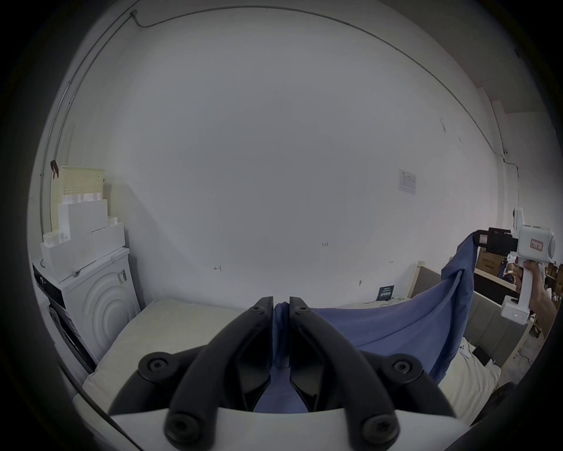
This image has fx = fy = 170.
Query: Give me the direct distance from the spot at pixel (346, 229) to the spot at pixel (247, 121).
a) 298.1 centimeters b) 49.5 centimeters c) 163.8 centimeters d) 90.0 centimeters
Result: d
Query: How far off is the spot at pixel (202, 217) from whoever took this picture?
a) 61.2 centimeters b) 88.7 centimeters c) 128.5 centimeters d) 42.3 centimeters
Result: b
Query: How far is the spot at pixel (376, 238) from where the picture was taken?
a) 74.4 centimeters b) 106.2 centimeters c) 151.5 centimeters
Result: b
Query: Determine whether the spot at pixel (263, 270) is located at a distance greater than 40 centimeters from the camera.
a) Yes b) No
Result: a
